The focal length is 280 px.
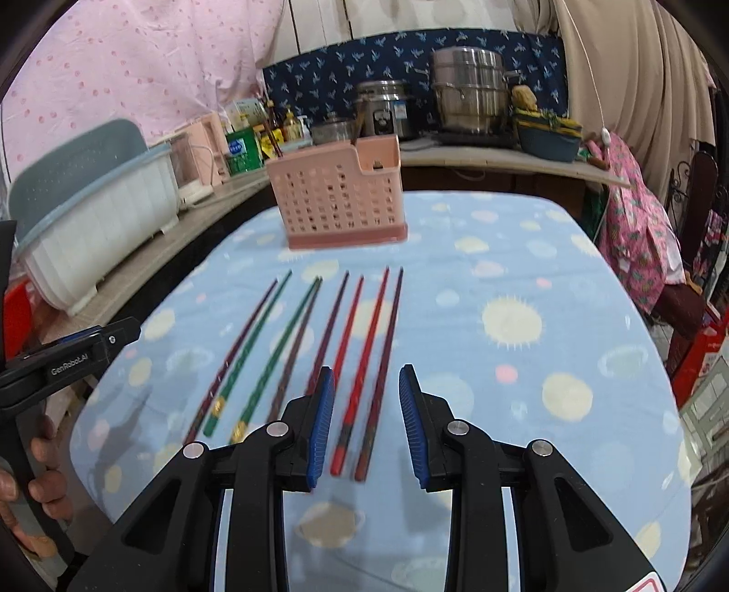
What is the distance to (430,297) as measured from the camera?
290mm

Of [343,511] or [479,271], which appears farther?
[479,271]

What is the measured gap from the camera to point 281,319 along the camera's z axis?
30.2 cm

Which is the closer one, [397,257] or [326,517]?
[326,517]

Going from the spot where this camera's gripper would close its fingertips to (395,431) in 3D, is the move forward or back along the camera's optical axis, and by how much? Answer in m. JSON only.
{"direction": "forward", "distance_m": 0.058}

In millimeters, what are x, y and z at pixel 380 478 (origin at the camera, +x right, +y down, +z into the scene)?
(9, 114, 162)

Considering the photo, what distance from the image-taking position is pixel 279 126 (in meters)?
1.000

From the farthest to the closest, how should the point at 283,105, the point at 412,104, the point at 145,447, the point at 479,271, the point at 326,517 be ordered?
1. the point at 283,105
2. the point at 412,104
3. the point at 479,271
4. the point at 145,447
5. the point at 326,517

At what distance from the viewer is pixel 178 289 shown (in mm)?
404

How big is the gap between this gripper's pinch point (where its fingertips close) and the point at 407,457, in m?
0.082

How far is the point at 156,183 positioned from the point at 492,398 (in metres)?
0.641

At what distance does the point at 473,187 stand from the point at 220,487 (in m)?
0.909

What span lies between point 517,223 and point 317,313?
1.106 feet

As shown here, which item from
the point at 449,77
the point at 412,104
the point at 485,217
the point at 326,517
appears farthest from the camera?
the point at 412,104

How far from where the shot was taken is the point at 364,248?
0.391 meters

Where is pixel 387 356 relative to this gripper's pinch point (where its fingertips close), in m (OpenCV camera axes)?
(0.017, 0.006, 0.111)

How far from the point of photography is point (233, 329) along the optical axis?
303 millimetres

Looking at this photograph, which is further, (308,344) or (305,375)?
(308,344)

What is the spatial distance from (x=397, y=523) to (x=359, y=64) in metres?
1.454

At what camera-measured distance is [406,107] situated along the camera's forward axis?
2.796ft

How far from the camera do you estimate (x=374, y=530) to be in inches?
5.26

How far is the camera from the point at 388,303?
0.294 m

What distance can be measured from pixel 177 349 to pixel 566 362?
41.6 centimetres

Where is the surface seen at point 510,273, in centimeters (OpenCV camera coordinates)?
(16.8, -3.9, 29.9)

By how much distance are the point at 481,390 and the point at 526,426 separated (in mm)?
46

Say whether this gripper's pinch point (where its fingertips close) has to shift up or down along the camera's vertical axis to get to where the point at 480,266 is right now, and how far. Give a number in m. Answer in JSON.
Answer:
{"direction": "up", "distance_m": 0.084}

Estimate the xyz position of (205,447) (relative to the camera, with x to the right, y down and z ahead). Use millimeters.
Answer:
(-46, 41, 64)
